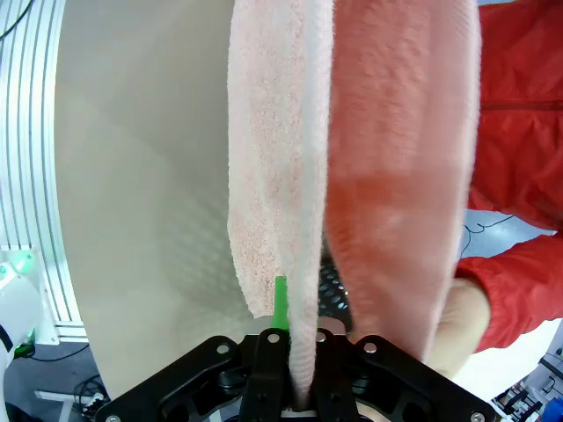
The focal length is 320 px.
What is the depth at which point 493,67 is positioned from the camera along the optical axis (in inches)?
14.45

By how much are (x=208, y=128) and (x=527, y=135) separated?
449mm

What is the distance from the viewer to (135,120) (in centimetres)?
40.4

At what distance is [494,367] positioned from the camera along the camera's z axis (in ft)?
3.10

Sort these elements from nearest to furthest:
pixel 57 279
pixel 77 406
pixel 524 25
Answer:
pixel 524 25 < pixel 57 279 < pixel 77 406

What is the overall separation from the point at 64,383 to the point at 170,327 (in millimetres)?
1660

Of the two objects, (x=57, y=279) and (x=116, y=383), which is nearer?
(x=116, y=383)

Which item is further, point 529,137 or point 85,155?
point 85,155

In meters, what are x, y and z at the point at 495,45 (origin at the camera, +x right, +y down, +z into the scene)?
(0.326, -0.263, 0.357)

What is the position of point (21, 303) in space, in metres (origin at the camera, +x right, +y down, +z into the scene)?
(-0.529, 0.176, 0.471)

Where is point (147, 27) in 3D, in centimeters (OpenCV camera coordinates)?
(-19.3, -27.0, 36.9)

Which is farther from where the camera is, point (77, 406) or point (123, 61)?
point (77, 406)

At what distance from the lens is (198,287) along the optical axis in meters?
0.50

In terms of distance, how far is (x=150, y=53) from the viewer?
38.2 centimetres

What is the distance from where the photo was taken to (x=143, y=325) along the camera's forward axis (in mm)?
490

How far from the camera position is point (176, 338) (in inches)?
20.22

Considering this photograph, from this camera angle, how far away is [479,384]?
0.95 meters

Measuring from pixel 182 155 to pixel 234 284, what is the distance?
0.22 metres

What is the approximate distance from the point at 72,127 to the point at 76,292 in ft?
0.86

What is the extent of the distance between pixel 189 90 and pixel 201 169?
0.12 m

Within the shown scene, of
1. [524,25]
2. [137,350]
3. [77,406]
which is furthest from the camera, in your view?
[77,406]

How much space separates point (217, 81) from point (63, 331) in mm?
639

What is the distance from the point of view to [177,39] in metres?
0.39
